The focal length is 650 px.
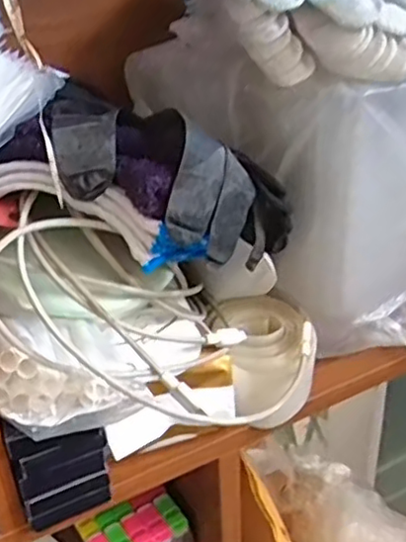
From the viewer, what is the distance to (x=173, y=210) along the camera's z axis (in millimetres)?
352

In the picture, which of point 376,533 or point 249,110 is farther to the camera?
point 376,533

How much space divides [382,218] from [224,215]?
126 millimetres

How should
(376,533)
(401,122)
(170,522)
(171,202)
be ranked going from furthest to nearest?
1. (376,533)
2. (170,522)
3. (401,122)
4. (171,202)

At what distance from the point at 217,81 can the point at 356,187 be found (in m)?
0.113

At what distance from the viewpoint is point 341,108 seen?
0.392 metres

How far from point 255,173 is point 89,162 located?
3.81 inches

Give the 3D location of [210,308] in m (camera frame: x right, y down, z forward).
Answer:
(0.005, 0.027, 0.470)

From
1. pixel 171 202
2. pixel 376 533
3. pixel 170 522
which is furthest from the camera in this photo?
pixel 376 533

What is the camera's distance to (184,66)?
467 millimetres

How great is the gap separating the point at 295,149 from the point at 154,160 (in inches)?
4.01

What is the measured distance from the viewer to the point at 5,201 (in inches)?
15.00

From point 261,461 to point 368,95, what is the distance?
416 mm

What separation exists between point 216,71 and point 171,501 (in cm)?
32.2

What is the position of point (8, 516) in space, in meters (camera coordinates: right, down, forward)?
(-0.111, 0.140, 0.353)

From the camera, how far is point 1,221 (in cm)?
37.1

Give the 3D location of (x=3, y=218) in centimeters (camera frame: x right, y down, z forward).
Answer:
(-11.6, -3.1, 37.3)

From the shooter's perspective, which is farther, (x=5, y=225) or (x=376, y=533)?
(x=376, y=533)

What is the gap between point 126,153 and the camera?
36.3 centimetres

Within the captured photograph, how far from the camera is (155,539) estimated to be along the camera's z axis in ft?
1.593

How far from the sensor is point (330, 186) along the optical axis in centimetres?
42.8

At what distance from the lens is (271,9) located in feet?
1.313

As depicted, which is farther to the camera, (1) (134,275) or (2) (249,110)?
(2) (249,110)
